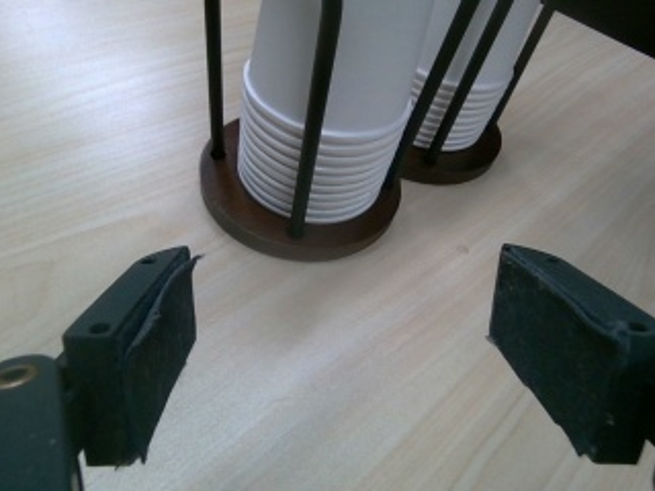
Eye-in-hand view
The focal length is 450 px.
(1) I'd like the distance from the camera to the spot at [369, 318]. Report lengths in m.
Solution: Looks like 0.200 m.
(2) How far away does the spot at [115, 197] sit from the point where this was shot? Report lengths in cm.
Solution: Estimated at 21.4 cm.
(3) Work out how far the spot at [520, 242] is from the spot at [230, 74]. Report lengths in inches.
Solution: 8.5 in
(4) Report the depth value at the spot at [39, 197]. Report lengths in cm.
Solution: I'd estimate 20.5 cm.
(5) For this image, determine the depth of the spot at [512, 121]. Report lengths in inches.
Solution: Around 13.2 in.
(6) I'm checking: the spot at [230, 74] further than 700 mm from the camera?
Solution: No
